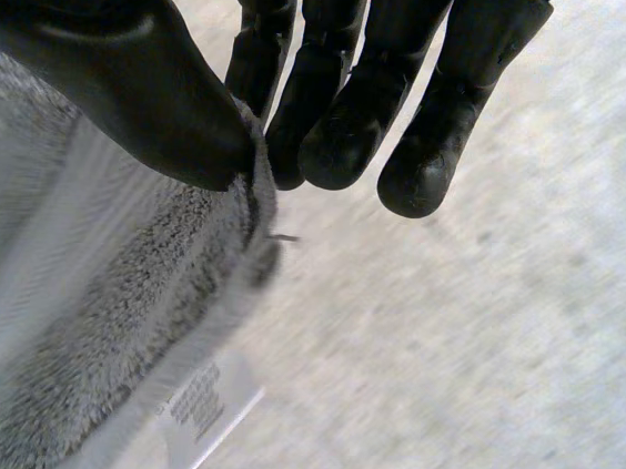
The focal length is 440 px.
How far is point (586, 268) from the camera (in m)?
0.500
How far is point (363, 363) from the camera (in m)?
0.507
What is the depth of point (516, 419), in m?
0.481
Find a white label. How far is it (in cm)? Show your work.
Position in the image: (223, 391)
Edge pixels: (167, 450), (247, 363)
Apparent size = sqrt((247 - 167)^2 + (450 - 363)^2) = 118 px
Physical size: about 13.8 cm
Depth = focal length * physical size / apparent size = 440 * 13.8 / 118 = 51.5 cm
